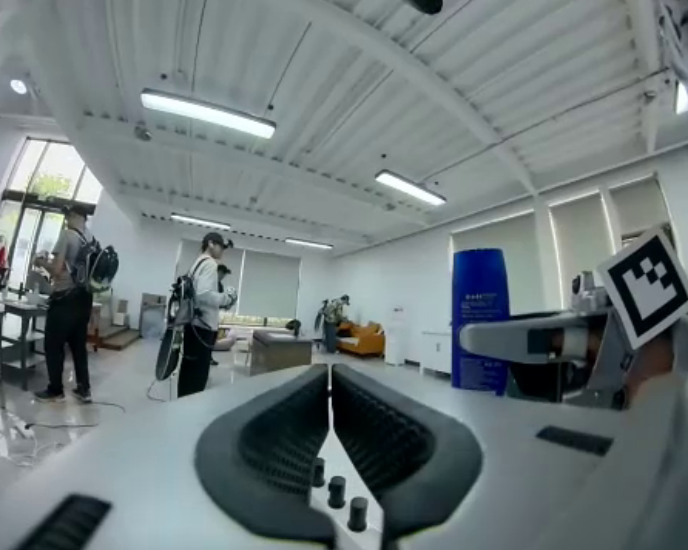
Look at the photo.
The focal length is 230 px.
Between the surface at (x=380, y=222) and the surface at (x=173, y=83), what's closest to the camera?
The surface at (x=173, y=83)
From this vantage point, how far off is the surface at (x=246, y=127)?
1.65 meters
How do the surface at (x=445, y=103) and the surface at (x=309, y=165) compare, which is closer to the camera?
The surface at (x=445, y=103)
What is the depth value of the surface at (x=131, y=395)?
1.71 meters
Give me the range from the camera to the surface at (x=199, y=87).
1.45 meters
